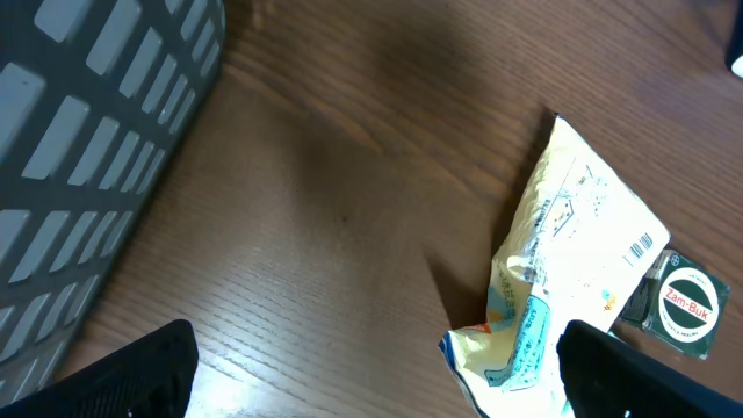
the yellow-white pouch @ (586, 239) L-R distance from jaws:
Right: 14.1 cm
the small barcode @ (635, 251) horizontal offset from tool tip:
Right: 18.4 cm
